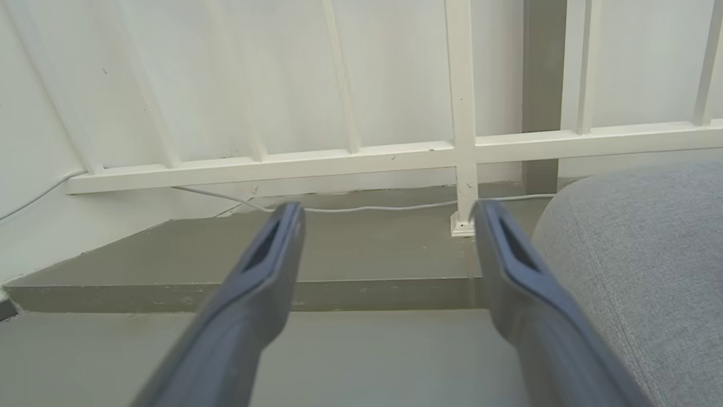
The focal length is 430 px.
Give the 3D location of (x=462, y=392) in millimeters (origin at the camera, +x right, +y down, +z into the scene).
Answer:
(147, 272, 622)

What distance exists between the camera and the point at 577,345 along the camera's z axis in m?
0.07

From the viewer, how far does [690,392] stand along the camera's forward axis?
9.56 inches

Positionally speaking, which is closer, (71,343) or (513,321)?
(513,321)

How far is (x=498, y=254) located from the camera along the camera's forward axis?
8.9 cm

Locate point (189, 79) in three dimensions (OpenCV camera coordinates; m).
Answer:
(-0.409, -0.294, 1.003)

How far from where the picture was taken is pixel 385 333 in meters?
0.74

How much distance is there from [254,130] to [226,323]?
2.514 feet

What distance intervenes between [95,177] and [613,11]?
3.595 ft

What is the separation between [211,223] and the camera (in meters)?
1.03

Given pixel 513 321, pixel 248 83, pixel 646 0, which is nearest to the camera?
pixel 513 321

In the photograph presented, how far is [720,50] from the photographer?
0.59 metres

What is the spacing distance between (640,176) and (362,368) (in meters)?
0.48

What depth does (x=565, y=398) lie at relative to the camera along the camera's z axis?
6.3 cm

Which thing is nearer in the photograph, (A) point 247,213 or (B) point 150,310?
(B) point 150,310

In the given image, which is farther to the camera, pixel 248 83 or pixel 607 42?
pixel 248 83

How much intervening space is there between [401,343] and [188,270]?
453 mm

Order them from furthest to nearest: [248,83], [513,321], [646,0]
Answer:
[248,83] > [646,0] > [513,321]

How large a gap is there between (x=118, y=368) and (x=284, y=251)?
849mm

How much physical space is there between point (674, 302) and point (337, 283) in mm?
549

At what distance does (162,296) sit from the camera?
858 millimetres

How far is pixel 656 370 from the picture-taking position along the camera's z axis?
26.3 cm

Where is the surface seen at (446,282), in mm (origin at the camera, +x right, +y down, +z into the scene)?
(145, 134, 727)
